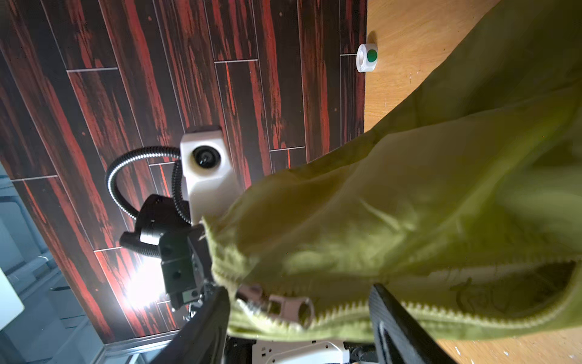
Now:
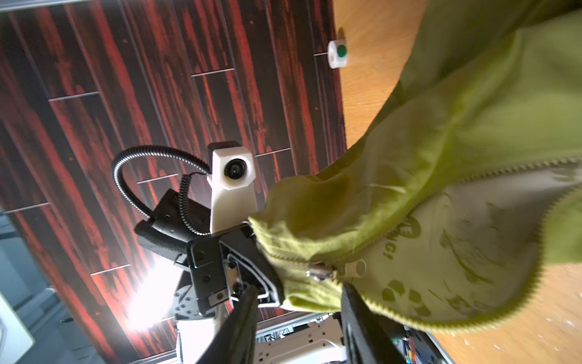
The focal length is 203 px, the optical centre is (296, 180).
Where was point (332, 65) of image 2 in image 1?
[359, 69]
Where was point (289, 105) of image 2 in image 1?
[309, 103]
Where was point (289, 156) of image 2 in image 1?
[303, 155]
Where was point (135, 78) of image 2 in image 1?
[156, 58]
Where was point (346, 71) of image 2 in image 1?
[373, 76]
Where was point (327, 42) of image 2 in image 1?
[356, 44]
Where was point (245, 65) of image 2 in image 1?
[269, 58]
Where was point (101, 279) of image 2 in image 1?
[103, 257]
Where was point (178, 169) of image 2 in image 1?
hidden
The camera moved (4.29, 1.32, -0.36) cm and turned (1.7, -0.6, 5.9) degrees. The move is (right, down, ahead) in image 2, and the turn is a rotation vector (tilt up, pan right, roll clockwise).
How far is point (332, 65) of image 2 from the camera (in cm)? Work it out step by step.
Match in image 1: (359, 69)
Lens distortion: small, but non-square pixels can throw off triangulation
Depth by eye ≈ 49.6 cm
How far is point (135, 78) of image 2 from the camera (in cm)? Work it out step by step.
Match in image 1: (156, 58)
Lens distortion: small, but non-square pixels can throw off triangulation
Depth by eye ≈ 51.4 cm
